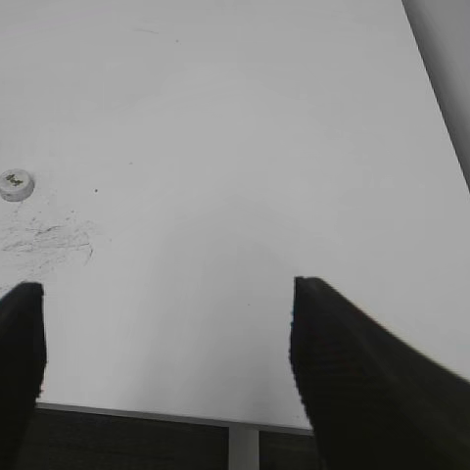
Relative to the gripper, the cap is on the left.
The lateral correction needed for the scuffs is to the left.
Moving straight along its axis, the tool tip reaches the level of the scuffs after 26 cm.
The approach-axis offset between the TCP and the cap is 30 cm.
